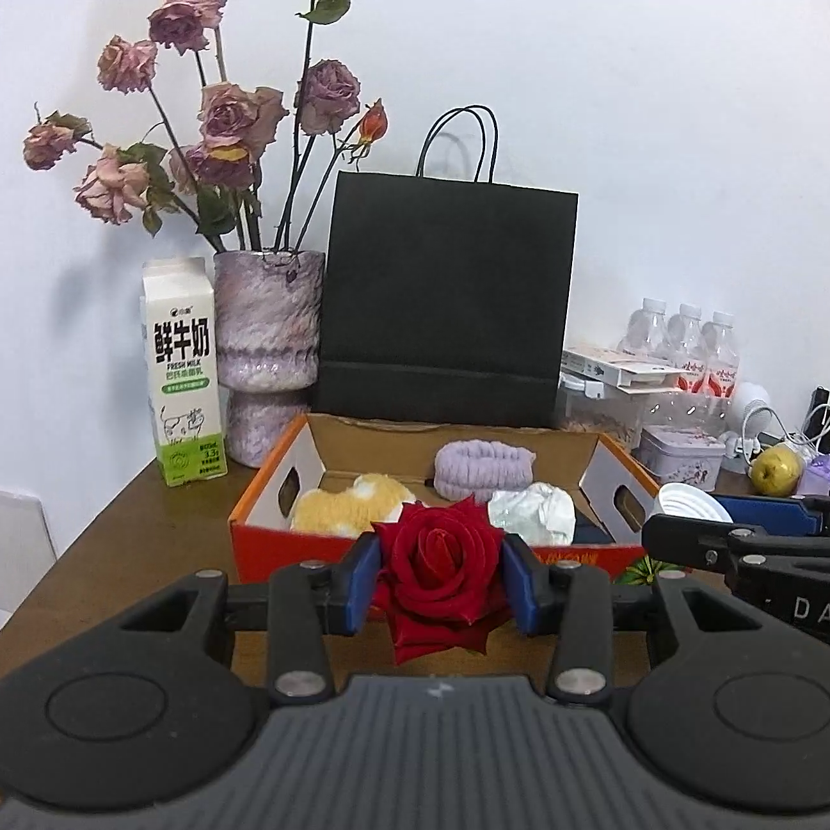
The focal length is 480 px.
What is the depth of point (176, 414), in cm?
43.2
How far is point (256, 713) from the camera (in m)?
0.052
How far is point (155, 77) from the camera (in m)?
0.431
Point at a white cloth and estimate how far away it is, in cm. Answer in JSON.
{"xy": [538, 512], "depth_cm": 37.1}
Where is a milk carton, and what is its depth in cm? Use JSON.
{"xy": [179, 293], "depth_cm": 40.5}
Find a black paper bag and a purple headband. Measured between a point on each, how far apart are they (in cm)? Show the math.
Black paper bag: at (445, 284), depth ~ 47.0 cm
Purple headband: at (474, 466), depth ~ 45.5 cm
Offset across the image ~ 18.4 cm
Depth offset = 47.0 - 45.5 = 1.5 cm
Total distance = sqrt(offset across the image**2 + depth offset**2) = sqrt(18.4**2 + 1.5**2) = 18.5 cm
